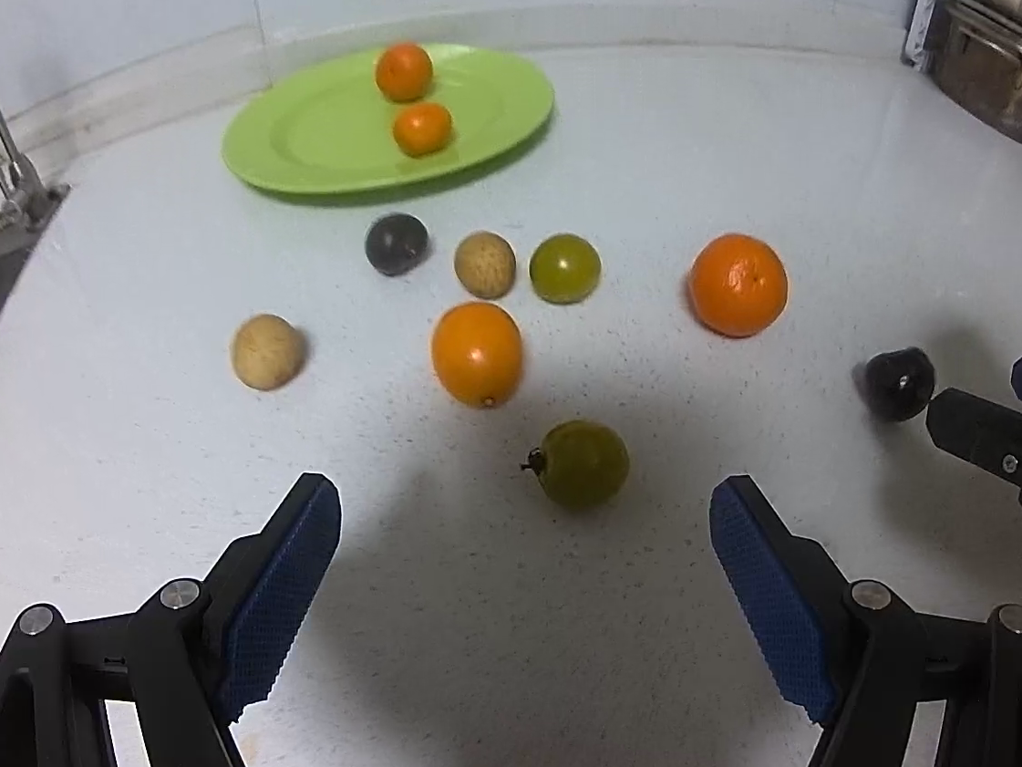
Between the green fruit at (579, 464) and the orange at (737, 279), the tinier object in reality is the green fruit.
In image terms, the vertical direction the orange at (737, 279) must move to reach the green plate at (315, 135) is up.
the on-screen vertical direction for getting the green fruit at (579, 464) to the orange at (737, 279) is up
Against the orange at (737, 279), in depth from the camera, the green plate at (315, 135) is farther.
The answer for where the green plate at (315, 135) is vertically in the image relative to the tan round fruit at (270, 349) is up.
